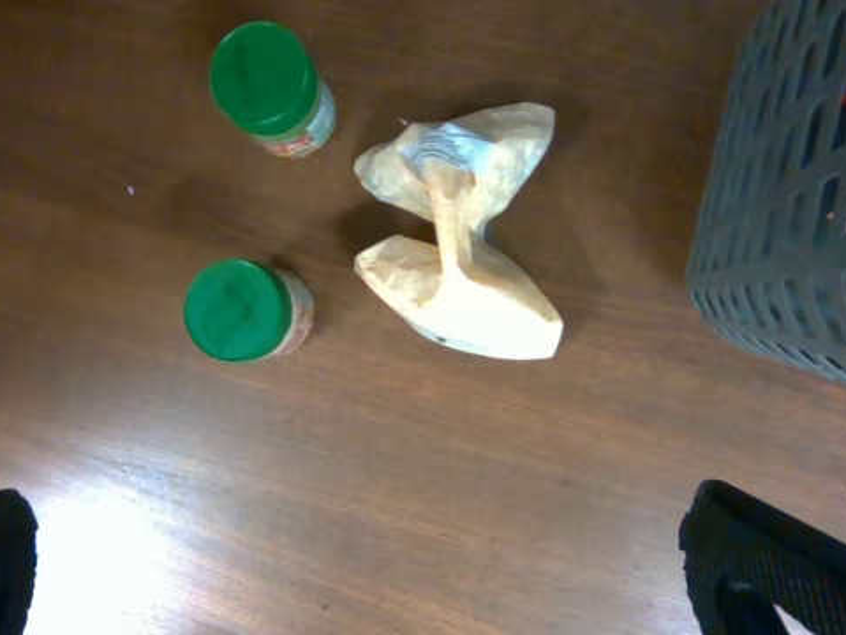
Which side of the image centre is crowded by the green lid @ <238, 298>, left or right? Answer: left
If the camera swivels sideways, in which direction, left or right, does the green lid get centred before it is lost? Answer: left
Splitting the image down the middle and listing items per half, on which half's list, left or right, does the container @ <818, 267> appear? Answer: right
